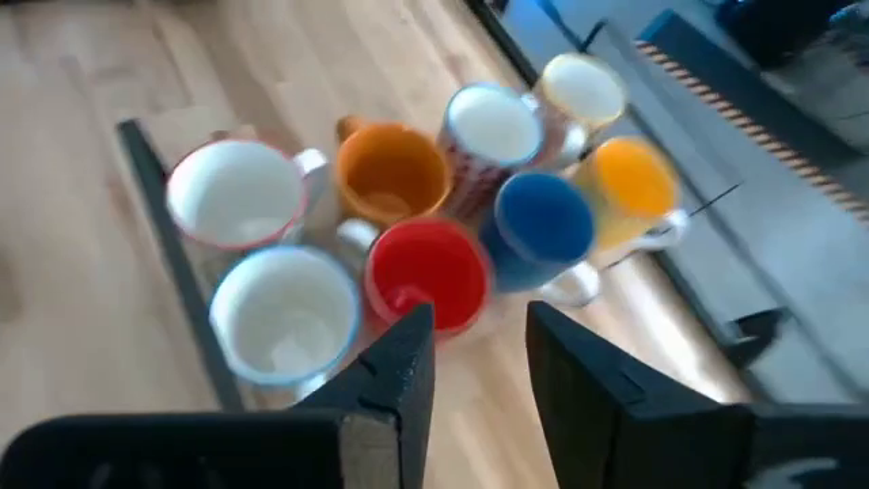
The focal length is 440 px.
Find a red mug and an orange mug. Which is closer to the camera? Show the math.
Red mug: at (428, 272), depth ≈ 34.1 cm
Orange mug: at (391, 170), depth ≈ 39.9 cm
Compare the depths: 34.1 < 39.9
Answer: red mug
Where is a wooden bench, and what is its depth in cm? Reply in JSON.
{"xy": [82, 82], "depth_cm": 44.9}
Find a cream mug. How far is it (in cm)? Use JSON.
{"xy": [584, 88], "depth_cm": 42.1}
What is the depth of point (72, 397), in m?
0.340
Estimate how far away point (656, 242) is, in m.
0.449
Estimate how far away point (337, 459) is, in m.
0.035
